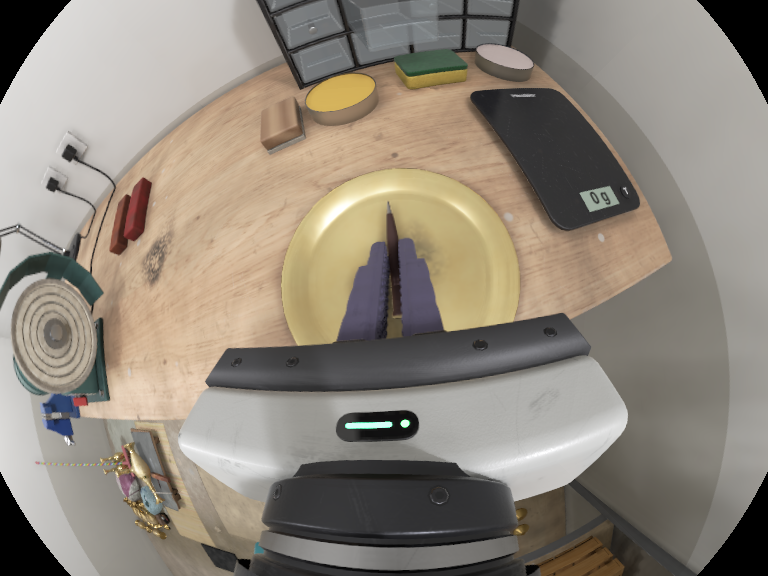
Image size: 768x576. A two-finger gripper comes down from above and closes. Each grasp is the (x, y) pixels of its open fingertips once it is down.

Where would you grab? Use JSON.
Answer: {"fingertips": [[258, 140], [314, 121]]}

